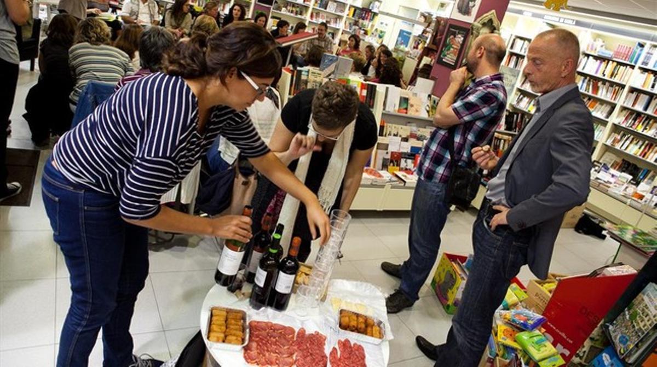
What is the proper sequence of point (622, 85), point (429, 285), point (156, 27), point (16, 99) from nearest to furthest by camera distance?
point (156, 27) → point (429, 285) → point (16, 99) → point (622, 85)

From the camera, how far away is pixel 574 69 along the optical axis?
6.30 ft

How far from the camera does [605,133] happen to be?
25.1 ft

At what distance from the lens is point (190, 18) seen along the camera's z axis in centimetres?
641

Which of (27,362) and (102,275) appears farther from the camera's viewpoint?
(27,362)

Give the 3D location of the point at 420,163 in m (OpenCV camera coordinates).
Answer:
(0.61, -0.14, 2.90)

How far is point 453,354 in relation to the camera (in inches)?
90.6

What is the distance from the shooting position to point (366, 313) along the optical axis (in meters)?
1.86

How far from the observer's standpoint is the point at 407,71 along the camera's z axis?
27.0 feet

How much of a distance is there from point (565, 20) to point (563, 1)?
5645mm

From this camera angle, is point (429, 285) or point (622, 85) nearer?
point (429, 285)

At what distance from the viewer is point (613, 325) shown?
2.12 m

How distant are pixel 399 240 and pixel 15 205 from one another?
3211 millimetres

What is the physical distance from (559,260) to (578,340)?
2.84 metres

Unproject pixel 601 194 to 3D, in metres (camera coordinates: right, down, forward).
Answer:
(4.07, 0.16, 6.46)

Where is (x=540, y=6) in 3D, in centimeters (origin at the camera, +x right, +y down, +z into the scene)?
(458, -383, 937)

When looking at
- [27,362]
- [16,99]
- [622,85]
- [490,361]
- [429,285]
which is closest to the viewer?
[27,362]

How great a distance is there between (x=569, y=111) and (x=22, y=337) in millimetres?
2742

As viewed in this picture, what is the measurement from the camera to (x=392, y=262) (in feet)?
12.5

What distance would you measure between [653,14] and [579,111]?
24.4 ft

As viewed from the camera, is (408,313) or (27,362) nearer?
(27,362)

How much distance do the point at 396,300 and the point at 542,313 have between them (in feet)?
3.09

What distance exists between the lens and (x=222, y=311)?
1.59 metres
